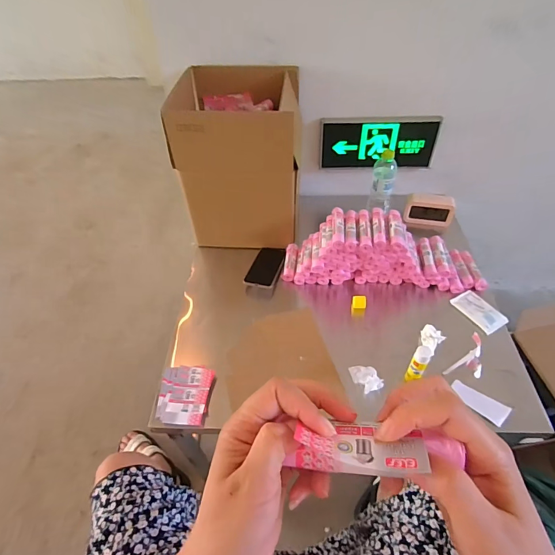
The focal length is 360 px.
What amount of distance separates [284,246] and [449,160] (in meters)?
1.133

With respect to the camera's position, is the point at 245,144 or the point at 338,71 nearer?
the point at 245,144

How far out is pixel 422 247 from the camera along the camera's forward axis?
98.1cm

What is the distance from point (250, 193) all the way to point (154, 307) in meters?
0.982

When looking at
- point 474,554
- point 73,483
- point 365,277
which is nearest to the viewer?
point 474,554

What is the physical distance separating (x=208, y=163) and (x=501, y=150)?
1.404 metres

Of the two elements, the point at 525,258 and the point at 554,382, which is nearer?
the point at 554,382

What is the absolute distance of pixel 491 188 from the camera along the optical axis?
1731 millimetres

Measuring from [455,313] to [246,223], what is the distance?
0.599 meters

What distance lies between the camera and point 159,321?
1659 mm

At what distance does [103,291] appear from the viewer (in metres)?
1.750

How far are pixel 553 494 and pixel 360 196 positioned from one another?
982mm

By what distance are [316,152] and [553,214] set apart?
47.86 inches

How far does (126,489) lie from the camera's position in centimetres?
57.0

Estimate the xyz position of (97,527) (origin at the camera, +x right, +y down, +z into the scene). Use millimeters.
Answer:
(-270, 376, 527)

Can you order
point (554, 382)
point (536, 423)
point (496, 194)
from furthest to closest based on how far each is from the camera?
point (496, 194), point (554, 382), point (536, 423)

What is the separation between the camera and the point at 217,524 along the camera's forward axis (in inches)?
7.84

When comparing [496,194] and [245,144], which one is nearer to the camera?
[245,144]

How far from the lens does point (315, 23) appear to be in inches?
53.54

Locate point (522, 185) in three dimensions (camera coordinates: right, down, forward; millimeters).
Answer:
(1119, -416, 1651)

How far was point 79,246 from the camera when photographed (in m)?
2.306

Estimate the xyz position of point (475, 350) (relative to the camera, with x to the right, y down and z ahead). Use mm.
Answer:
(450, 168, 800)

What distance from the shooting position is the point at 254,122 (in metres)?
0.824
